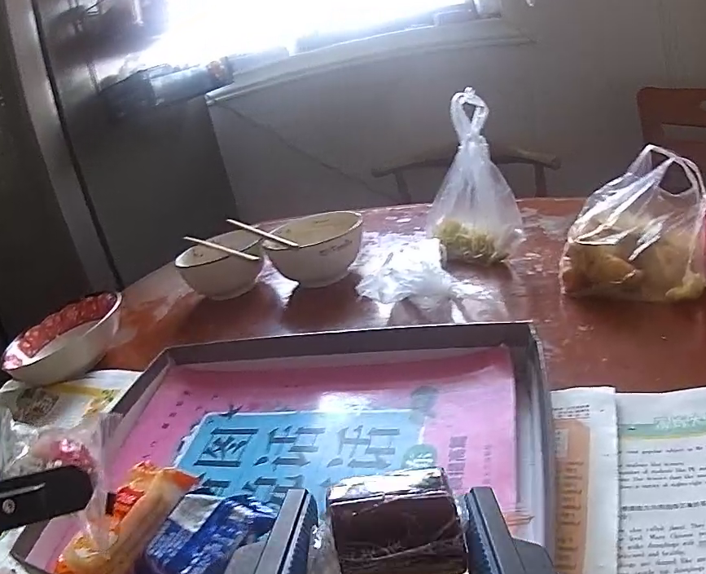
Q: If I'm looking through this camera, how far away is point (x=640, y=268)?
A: 37.3 centimeters
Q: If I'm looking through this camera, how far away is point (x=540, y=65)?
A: 114.0 centimeters
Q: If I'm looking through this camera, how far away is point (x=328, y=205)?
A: 145.7 centimeters
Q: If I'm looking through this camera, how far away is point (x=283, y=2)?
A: 128.6 centimeters
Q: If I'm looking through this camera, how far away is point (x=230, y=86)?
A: 136.6 centimeters
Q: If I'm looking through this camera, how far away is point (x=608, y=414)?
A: 27.0 centimeters
